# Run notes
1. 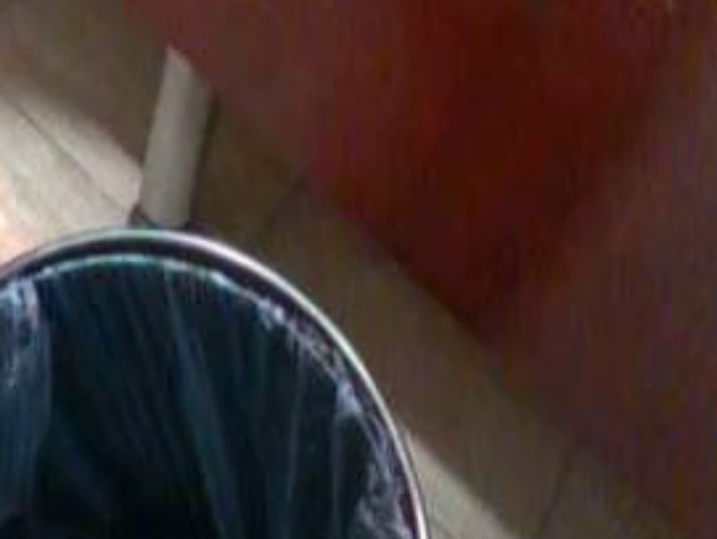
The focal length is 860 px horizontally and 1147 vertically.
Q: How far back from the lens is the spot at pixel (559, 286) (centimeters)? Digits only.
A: 46.6
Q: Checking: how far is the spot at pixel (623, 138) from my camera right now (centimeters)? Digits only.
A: 42.0
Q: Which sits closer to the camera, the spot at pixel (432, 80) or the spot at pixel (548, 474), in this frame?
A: spot at pixel (432, 80)
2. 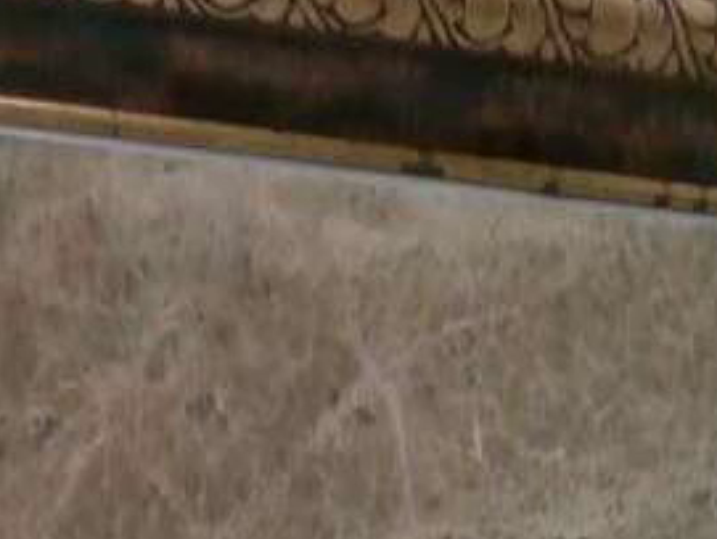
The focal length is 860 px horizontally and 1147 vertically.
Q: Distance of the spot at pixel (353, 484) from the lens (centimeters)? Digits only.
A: 30.2
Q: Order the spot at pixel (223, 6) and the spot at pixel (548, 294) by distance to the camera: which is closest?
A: spot at pixel (223, 6)
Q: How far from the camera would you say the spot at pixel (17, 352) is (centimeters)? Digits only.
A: 27.5
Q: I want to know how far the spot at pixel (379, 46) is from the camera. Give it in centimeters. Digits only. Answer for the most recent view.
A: 27.8
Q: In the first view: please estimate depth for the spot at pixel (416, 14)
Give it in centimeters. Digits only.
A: 43.9
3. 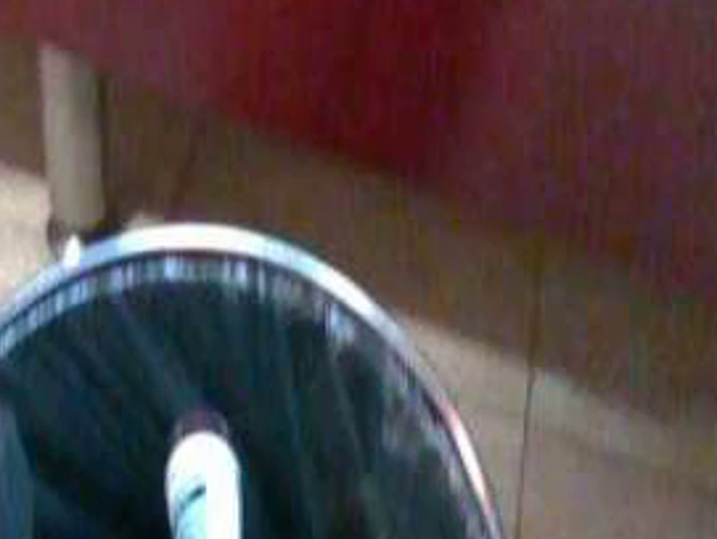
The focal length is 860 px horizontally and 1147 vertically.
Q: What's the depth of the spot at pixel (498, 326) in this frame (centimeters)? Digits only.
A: 66.8
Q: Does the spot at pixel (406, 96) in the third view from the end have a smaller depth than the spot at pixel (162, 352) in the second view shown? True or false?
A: False.
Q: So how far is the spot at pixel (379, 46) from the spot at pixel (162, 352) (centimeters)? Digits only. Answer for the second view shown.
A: 10.1
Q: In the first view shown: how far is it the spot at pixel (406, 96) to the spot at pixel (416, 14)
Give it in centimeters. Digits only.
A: 3.4
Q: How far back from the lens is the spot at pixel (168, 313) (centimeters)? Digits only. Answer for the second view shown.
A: 28.3
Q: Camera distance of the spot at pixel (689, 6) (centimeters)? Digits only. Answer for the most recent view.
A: 39.8
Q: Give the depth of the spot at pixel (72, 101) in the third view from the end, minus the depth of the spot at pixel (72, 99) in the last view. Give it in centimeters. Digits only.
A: 16.2
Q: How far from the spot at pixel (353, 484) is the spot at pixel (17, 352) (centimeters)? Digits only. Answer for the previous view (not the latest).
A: 12.0
